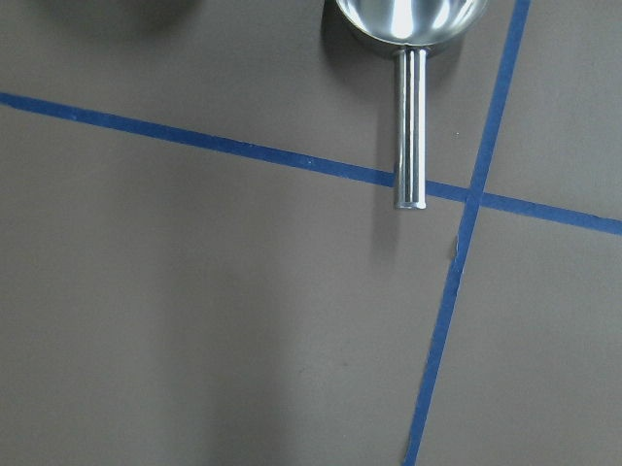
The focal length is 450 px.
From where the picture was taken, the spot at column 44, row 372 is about 13 inches away.
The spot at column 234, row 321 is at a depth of 13 inches.
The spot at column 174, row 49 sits 12 inches from the camera.
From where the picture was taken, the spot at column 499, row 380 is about 13 inches away.
